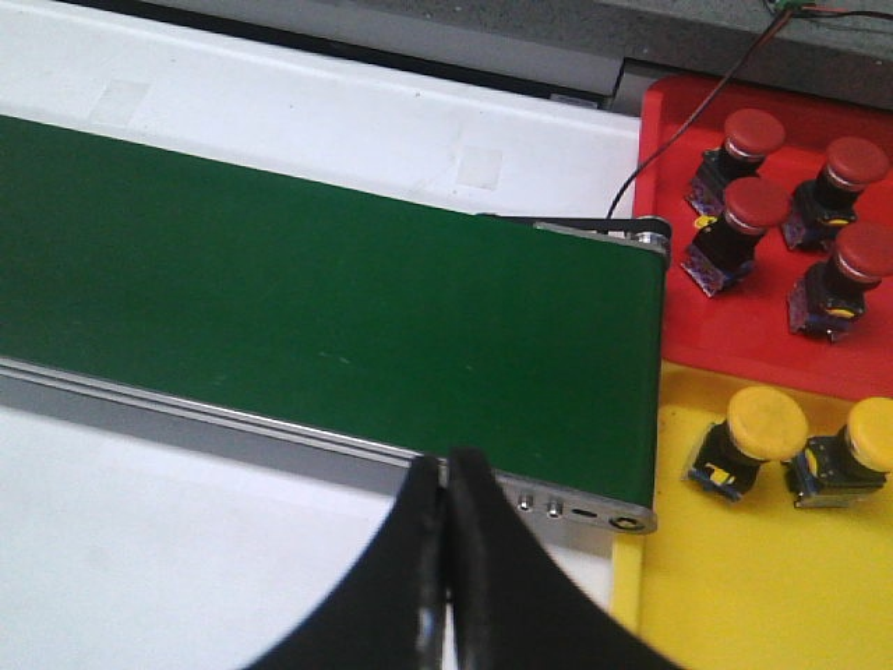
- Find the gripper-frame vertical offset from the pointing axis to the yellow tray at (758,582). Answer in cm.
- 18.6 cm down
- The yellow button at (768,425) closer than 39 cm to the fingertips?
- yes
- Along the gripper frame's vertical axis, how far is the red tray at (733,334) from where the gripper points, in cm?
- 9.4 cm down
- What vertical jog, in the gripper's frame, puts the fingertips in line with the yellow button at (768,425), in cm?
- 9.1 cm down
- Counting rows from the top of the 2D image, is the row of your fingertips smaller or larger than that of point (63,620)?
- smaller
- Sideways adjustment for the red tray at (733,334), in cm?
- 18.2 cm right
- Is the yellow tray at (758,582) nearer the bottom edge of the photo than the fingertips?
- yes
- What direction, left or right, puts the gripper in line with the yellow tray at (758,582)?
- right
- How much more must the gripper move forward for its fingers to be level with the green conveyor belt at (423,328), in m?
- 0.234 m
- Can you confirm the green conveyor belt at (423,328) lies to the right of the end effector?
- no
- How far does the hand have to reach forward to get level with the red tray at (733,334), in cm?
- 31.6 cm
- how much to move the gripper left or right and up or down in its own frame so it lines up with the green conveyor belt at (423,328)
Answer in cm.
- 1.4 cm left, then 5.9 cm down
